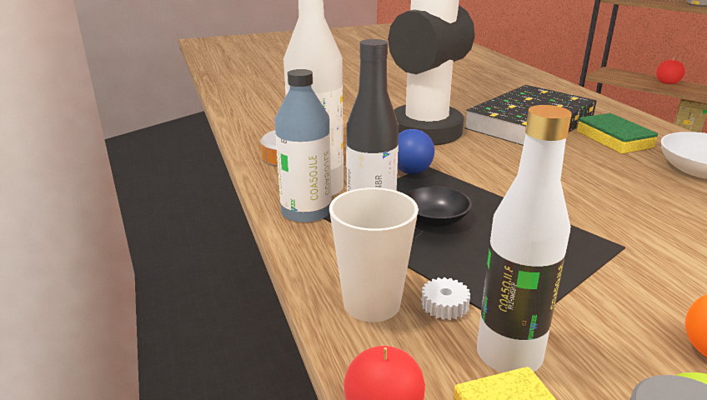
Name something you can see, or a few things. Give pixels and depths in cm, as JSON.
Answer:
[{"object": "ball", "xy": [414, 152], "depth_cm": 81.2}, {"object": "bottle", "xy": [303, 151], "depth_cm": 68.2}, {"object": "book", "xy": [513, 111], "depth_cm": 100.7}]

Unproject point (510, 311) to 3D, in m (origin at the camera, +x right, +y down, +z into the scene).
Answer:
(0.130, 0.092, 0.468)

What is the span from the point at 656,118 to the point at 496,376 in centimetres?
83.2

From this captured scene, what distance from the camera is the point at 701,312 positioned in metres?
0.50

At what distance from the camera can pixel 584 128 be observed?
994 mm

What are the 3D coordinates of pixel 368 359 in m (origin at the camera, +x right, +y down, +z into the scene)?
(0.012, 0.122, 0.434)

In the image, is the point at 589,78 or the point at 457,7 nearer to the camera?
the point at 457,7

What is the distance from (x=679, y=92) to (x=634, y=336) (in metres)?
1.30

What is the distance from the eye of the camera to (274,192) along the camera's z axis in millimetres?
809

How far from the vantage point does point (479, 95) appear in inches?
47.37

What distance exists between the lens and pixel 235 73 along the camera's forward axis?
53.41 inches

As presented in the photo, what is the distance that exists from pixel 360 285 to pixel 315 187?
8.10 inches

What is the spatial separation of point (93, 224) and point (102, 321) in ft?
0.74

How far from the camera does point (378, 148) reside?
24.89 inches

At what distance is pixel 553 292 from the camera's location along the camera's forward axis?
46.4 centimetres

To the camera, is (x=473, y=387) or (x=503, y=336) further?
(x=503, y=336)

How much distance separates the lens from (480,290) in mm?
601

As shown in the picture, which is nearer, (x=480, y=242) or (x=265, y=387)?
(x=480, y=242)
